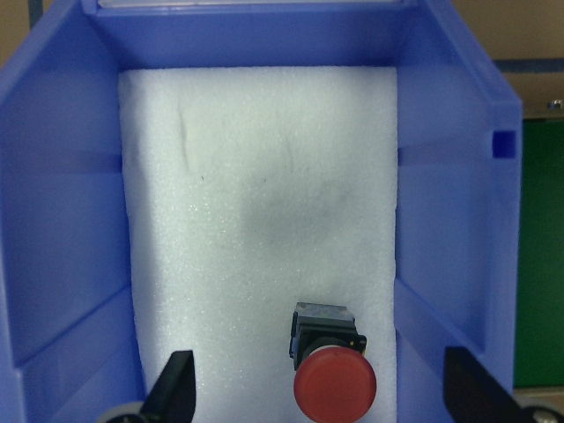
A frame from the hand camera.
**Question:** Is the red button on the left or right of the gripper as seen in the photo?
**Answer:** From what I can see, right.

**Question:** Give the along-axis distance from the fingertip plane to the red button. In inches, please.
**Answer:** 0.9 inches from the fingertips.

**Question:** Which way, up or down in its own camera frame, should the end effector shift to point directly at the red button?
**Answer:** The answer is down.

